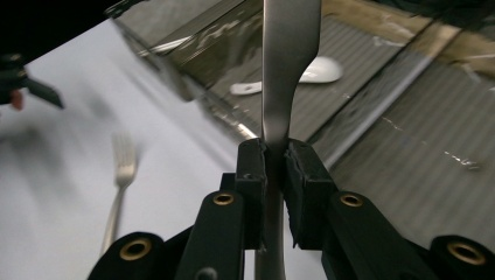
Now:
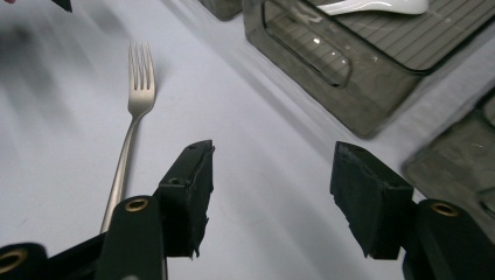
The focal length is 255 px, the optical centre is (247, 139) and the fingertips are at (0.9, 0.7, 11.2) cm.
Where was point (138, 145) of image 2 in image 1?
[122, 212]
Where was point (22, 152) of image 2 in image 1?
[38, 225]
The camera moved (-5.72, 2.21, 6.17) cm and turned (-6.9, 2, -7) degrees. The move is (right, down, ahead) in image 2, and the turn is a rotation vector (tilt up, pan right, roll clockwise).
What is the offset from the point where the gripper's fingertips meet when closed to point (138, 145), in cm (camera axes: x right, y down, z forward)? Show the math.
Same point in image 1: (122, 212)
Lens distortion: small
Corrected for the turn = (122, 212) rotated by (6.9, -2, 7) degrees = (108, 165)
Parallax in x = 108 - 138 = -30 px
Pixels from centre = 108 - 247 = -139 px
Depth = (focal length * move right - pixels from centre * move ahead) / parallax = (255 * (-5.72) - (-139) * 6.17) / (-30) = (-1458.6 - (-857.63)) / (-30) = -600.97 / (-30) = 20.0 cm
Right of the camera = (x - centre x) * depth / focal length = (138 - 247) * 20.0 / 255 = -8.5 cm
Down from the camera = (y - centre y) * depth / focal length = (145 - 139) * 20.0 / 255 = 0.5 cm
From the fingertips = (right, down, depth) - fingertips = (-8.5, 0.5, 20.0) - (0.9, 0.7, 11.2) = (-9.4, -0.2, 8.8) cm
Is that point where the fingertips would close? no
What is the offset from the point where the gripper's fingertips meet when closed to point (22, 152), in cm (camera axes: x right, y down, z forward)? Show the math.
Same point in image 1: (38, 225)
Lens distortion: small, but the parallax is too slight for a reliable depth
Depth by eye ≈ 21.2 cm
Right of the camera ≈ -18.9 cm
Down from the camera ≈ 1.0 cm
From the fingertips = (right, down, depth) - fingertips = (-18.9, 1.0, 21.2) - (0.9, 0.7, 11.2) = (-19.8, 0.3, 10.0) cm
Is that point where the fingertips would close? no
